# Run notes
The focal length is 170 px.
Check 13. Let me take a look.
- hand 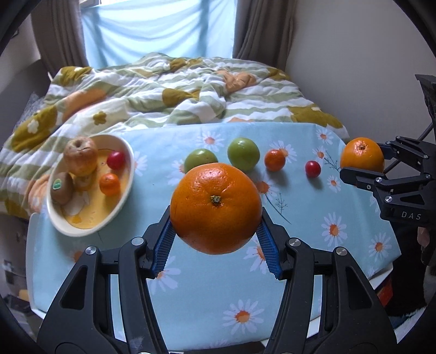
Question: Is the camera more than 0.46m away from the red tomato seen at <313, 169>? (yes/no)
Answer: no

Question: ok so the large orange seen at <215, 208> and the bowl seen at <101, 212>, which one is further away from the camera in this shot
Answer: the bowl

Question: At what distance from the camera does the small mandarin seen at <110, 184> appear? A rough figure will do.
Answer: 0.21m

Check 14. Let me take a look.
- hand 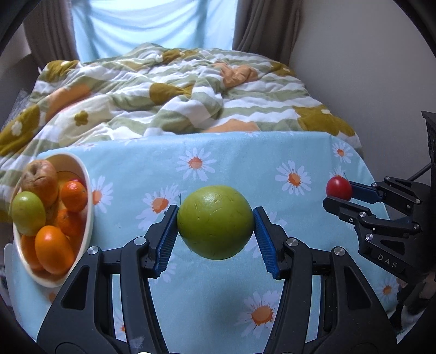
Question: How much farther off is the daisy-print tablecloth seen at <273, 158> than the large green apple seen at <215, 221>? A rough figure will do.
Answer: 0.16m

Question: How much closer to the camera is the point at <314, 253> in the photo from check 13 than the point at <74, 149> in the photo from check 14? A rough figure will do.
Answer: 0.16m

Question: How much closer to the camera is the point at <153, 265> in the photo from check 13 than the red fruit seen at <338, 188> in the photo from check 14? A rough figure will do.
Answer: 0.08m

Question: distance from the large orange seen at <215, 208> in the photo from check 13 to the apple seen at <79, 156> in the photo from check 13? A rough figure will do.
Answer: 0.25m

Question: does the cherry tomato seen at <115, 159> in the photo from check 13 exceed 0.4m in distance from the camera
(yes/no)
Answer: no

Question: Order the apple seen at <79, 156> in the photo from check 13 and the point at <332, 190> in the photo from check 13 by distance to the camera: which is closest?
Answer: the apple seen at <79, 156> in the photo from check 13

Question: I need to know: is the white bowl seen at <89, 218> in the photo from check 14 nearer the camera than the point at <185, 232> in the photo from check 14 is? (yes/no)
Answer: no

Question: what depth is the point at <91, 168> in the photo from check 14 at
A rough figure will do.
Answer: 0.21m

